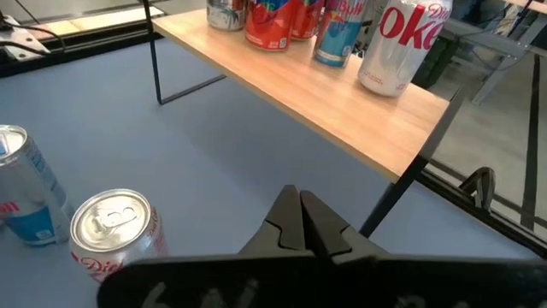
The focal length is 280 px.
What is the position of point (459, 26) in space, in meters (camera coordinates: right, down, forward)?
(1.413, -0.992, 2.114)

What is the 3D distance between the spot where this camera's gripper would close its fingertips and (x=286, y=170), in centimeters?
31.1

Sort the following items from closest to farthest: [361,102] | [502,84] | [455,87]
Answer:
1. [361,102]
2. [455,87]
3. [502,84]

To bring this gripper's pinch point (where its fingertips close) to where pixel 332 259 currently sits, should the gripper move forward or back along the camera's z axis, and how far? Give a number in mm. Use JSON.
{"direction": "back", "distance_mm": 45}

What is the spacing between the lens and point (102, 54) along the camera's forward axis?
0.593 meters

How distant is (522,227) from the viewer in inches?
15.28

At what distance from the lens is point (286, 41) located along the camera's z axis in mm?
380

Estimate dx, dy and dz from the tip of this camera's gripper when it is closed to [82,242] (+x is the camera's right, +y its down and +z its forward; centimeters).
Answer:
(-14.9, 4.4, 8.6)

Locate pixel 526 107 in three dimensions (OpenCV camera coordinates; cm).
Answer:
(223.1, -42.1, 244.0)

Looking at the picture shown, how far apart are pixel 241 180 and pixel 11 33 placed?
53.3 centimetres

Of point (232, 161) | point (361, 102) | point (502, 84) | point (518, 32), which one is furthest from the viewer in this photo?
point (502, 84)

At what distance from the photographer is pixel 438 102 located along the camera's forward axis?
352mm

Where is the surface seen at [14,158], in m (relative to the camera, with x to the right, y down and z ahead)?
(-0.213, 0.003, 0.223)

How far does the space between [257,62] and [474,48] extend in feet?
8.618

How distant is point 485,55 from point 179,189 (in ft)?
9.243

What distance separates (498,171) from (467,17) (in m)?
1.261

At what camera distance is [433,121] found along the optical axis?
31.4 centimetres

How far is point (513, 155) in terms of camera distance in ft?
6.172

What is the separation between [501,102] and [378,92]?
284.3cm

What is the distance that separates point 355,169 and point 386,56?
18.8cm

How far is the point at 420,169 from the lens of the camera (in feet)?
0.793

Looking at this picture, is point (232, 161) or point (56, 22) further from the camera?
point (56, 22)

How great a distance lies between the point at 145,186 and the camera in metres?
0.364

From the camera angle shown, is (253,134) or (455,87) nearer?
(253,134)

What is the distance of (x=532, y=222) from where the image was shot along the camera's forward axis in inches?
57.31

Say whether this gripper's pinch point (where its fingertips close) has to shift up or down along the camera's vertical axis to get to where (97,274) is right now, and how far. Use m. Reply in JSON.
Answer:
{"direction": "down", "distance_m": 0.070}

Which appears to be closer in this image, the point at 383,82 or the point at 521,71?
the point at 383,82
